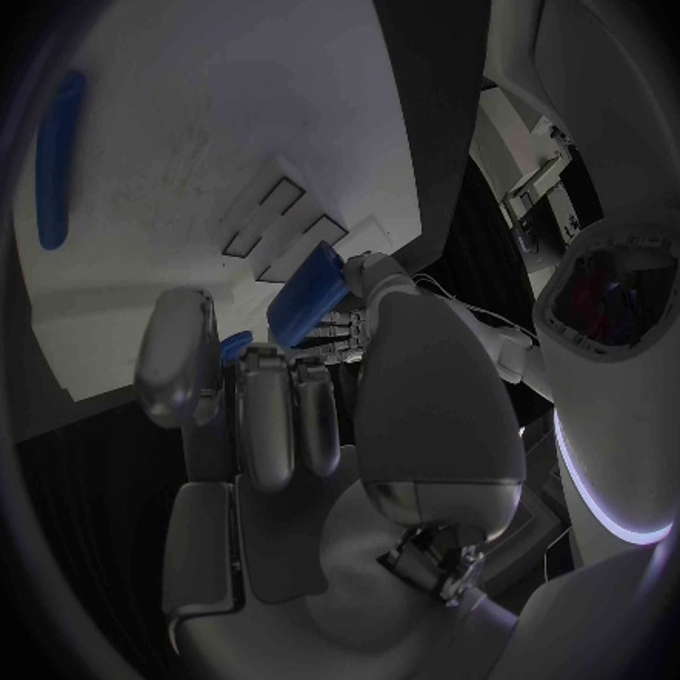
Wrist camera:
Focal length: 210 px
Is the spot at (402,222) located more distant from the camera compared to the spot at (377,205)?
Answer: yes
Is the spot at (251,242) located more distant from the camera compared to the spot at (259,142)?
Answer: yes
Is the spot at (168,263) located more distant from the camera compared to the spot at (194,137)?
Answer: yes
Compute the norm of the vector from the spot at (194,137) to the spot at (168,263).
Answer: about 2.9 inches
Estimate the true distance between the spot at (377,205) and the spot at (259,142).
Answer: about 5.0 inches
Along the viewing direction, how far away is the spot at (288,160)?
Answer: about 3.6 inches
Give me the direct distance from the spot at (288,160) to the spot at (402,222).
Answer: about 7.2 inches
